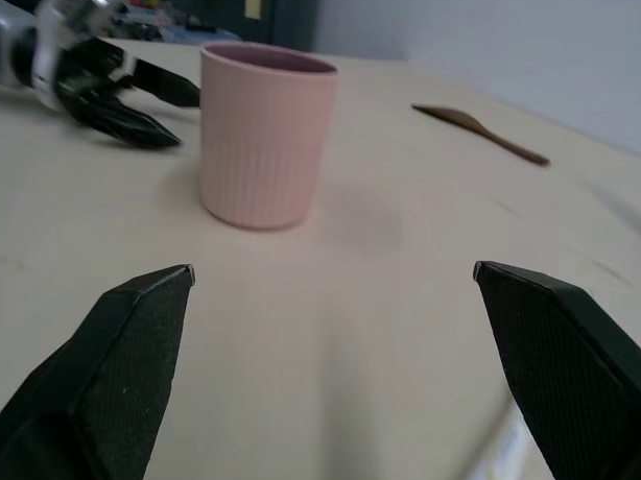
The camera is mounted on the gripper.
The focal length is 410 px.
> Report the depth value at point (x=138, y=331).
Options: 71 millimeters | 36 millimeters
71 millimeters
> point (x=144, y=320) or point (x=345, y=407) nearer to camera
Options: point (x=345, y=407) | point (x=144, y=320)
point (x=144, y=320)
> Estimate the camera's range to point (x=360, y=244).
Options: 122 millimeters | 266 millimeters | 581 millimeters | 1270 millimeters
266 millimeters
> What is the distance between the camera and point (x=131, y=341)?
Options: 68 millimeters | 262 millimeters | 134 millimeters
68 millimeters
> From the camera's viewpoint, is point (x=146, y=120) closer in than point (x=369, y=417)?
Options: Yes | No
No
